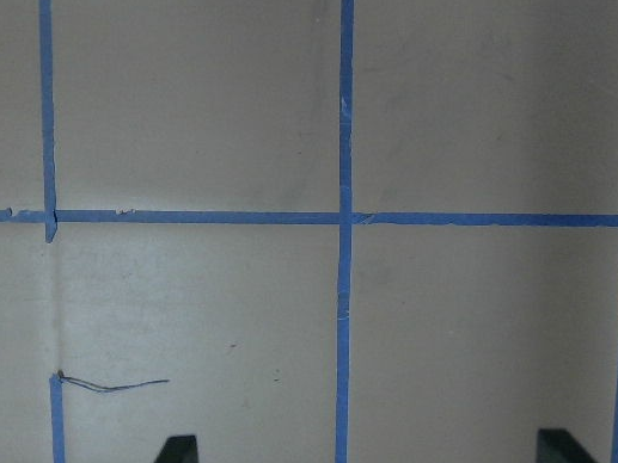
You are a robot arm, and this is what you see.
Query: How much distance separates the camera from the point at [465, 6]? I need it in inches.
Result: 17.5in
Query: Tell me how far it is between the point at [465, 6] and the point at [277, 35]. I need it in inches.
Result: 6.0in
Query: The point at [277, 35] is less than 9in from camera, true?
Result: No
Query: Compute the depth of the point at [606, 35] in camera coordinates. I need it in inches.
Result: 17.4in
